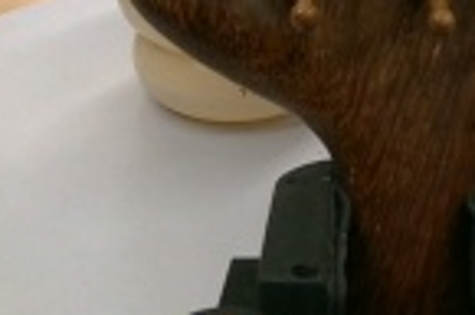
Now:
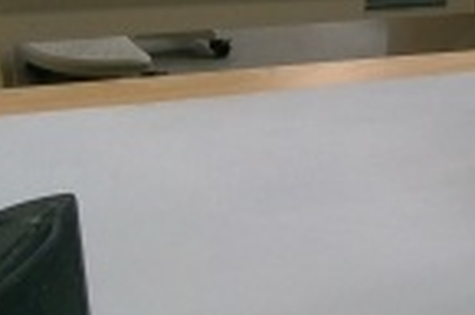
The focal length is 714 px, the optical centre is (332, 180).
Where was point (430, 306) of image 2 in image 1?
[36, 285]
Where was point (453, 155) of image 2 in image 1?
[80, 86]
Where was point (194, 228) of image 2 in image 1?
out of view
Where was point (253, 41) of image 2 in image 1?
out of view
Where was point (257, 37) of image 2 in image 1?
out of view
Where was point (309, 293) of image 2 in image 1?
out of view
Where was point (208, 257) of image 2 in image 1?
out of view
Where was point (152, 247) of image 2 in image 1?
out of view
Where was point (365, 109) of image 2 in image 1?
out of view
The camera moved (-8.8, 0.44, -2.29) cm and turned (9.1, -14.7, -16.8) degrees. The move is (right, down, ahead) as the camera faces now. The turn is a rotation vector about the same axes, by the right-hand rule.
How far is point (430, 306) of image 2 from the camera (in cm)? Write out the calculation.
In image 1: (36, 285)
Lens distortion: small
Without the rotation = (36, 285) rotated by (-9.1, 14.7, 16.8) degrees = (195, 330)
Disparity in x = 195 - 430 = -235 px
Pixels from centre = 195 - 332 = -137 px
Depth = (focal length * move right - pixels from centre * move ahead) / disparity = (714 * (-8.8) - (-137) * (-2.29)) / (-235) = (-6283.2 - 313.73) / (-235) = -6596.93 / (-235) = 28.1 cm
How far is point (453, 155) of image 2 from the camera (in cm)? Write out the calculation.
In image 1: (80, 86)
Lens distortion: small
Without the rotation = (80, 86) rotated by (-9.1, 14.7, 16.8) degrees = (292, 162)
Disparity in x = 292 - 453 = -161 px
Pixels from centre = 292 - 332 = -40 px
Depth = (focal length * move right - pixels from centre * move ahead) / disparity = (714 * (-8.8) - (-40) * (-2.29)) / (-161) = (-6283.2 - 91.6) / (-161) = -6374.8 / (-161) = 39.6 cm
